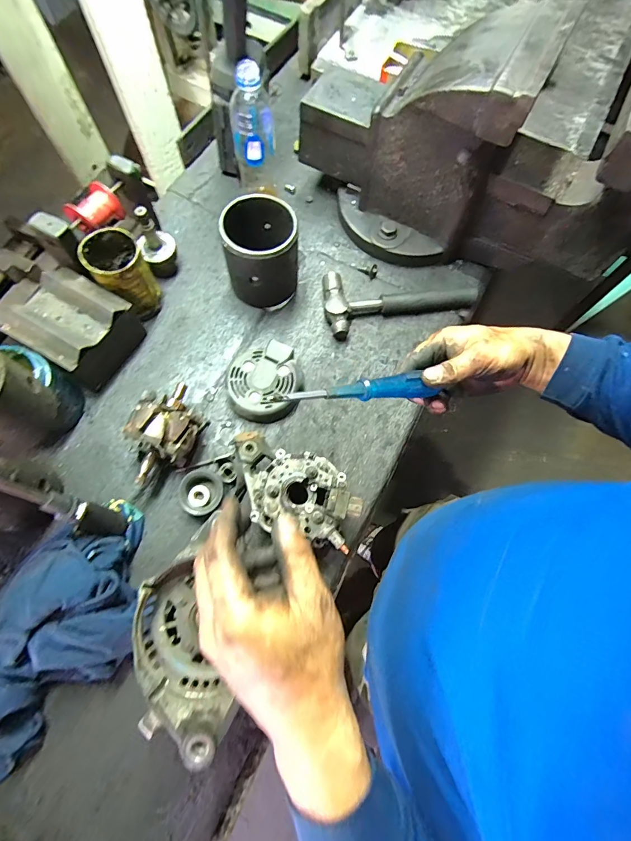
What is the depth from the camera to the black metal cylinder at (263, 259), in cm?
57.5
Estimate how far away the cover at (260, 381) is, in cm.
55.7
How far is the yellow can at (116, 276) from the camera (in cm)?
55.4
